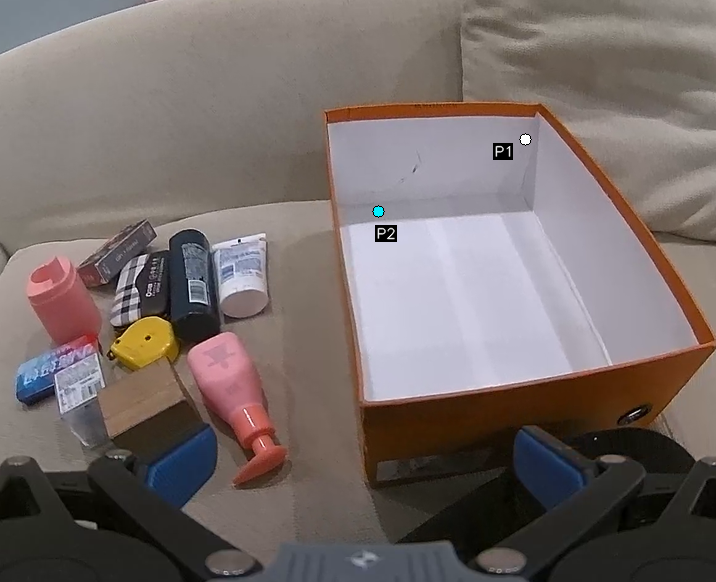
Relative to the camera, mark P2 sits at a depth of 18.2 in.
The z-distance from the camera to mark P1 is 16.2 in.
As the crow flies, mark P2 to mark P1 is 6.5 in.
